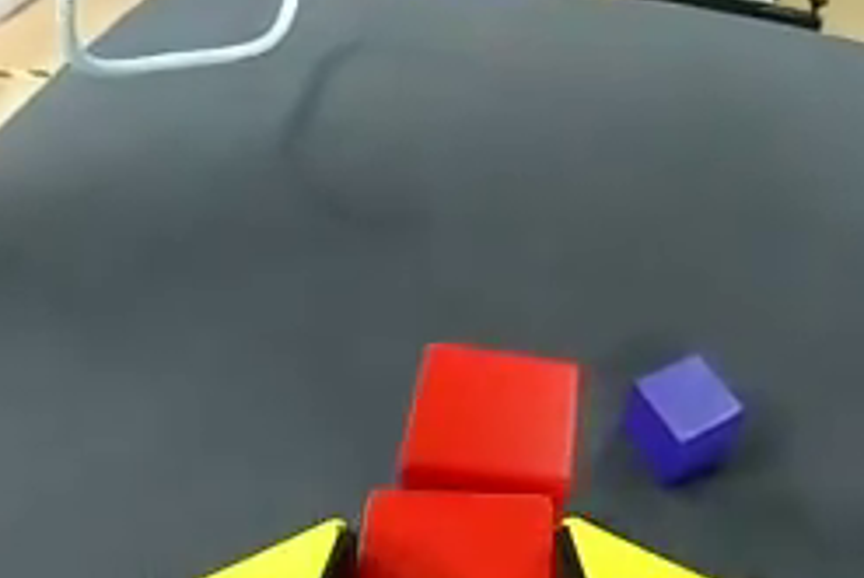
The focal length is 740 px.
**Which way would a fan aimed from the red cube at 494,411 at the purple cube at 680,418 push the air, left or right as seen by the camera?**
right

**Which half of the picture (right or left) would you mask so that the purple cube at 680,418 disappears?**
right

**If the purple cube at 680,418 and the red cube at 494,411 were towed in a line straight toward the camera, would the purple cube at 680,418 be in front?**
no

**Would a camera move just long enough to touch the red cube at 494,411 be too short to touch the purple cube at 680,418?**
yes

